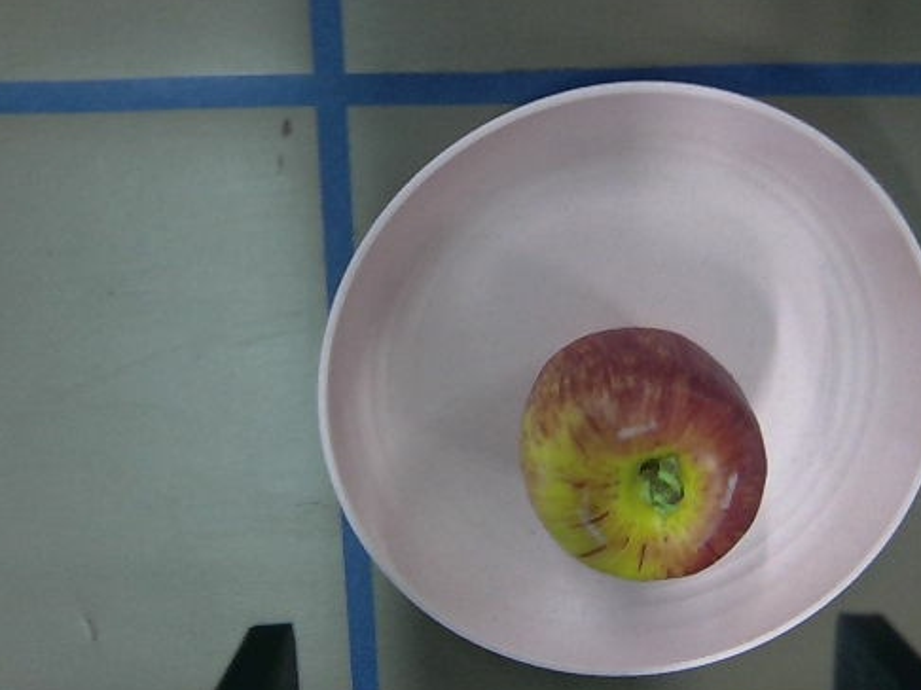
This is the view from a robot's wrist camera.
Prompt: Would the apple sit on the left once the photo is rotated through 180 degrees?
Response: yes

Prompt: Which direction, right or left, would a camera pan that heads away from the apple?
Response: left

